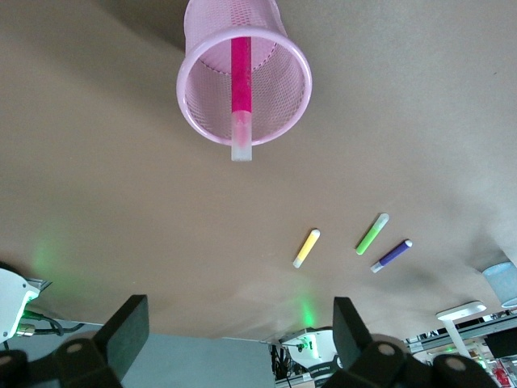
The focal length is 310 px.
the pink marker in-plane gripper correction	4 millimeters to the left / 166 millimeters up
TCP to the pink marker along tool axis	75 millimeters
